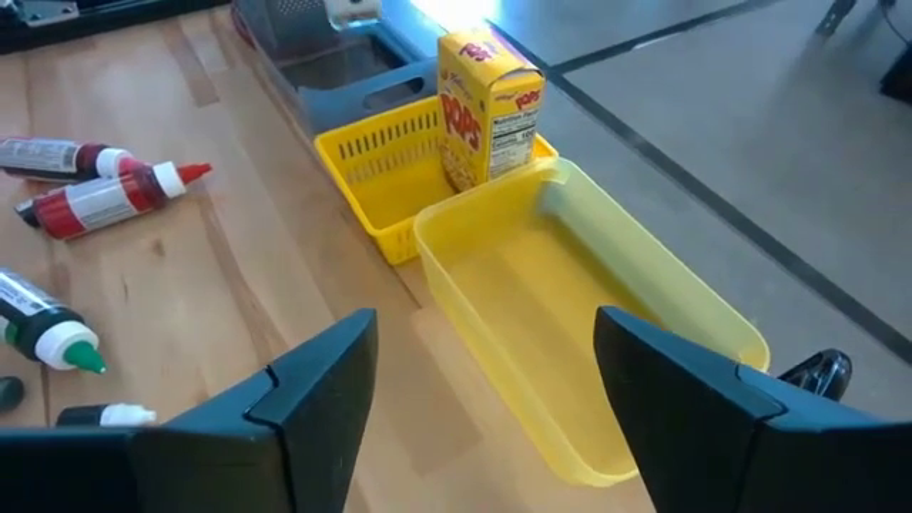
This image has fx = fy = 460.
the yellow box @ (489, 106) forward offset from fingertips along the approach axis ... 201 millimeters.
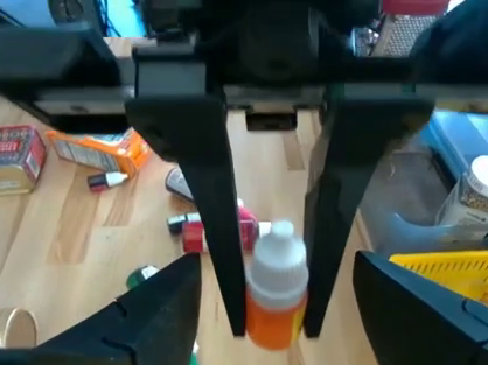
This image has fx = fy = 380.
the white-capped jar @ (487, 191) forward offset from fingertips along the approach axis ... 228 millimeters.
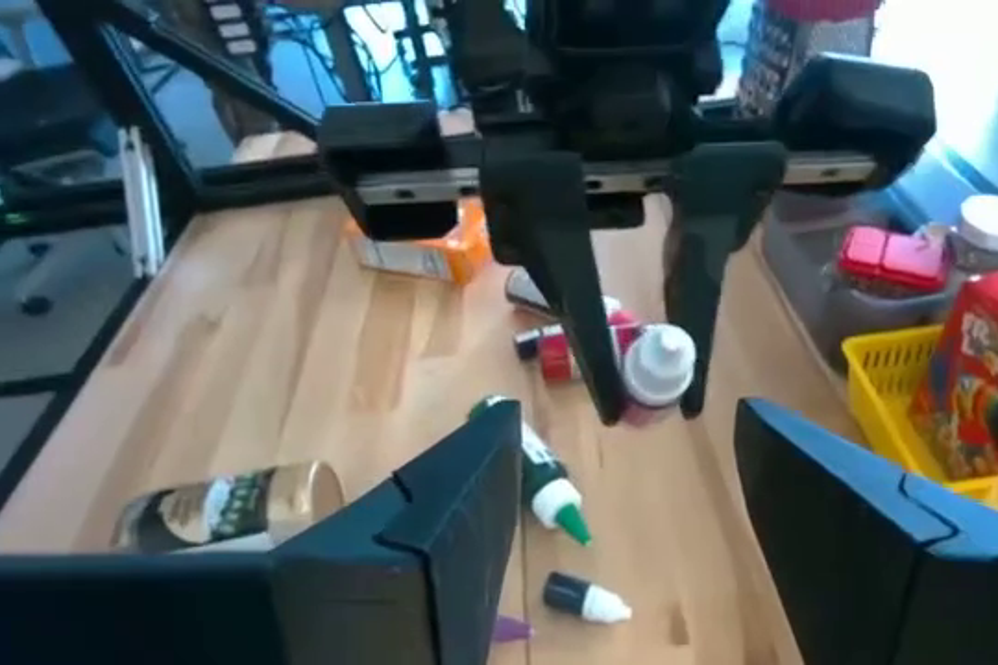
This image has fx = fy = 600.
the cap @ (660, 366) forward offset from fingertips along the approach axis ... 37 millimeters.
